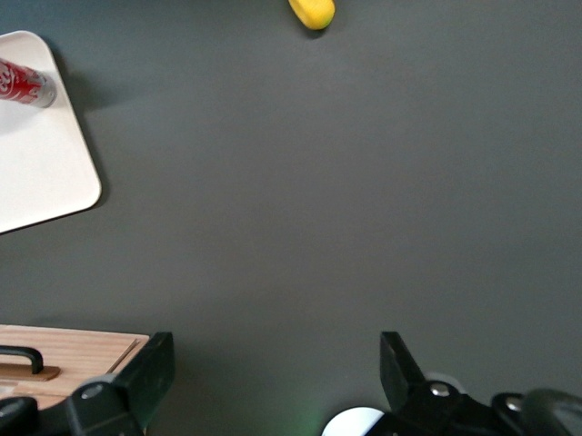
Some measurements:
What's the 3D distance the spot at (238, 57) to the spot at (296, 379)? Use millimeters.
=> Roughly 536mm.
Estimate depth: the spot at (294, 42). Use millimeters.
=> It's roughly 523mm from the lens.
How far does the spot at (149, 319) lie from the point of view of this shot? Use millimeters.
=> I'd say 578mm.
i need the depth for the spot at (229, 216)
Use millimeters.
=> That's 559mm.
